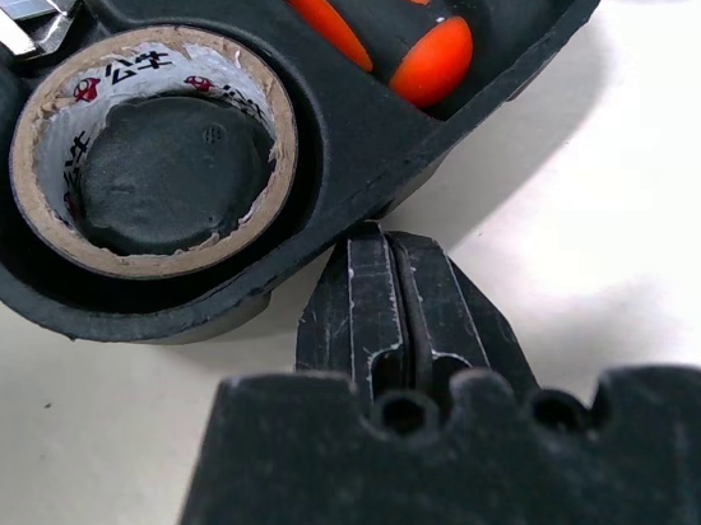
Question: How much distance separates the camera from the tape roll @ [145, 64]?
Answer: 10.5 cm

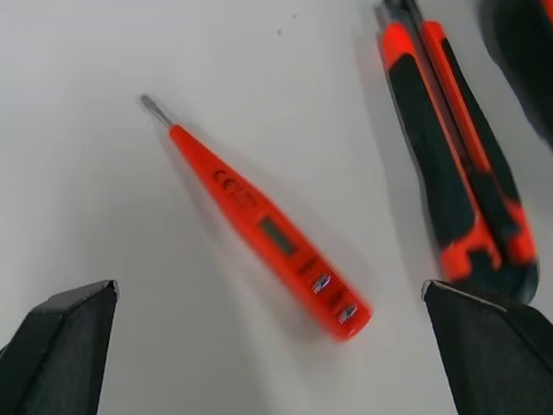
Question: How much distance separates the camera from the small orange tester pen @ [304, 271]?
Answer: 16.6 cm

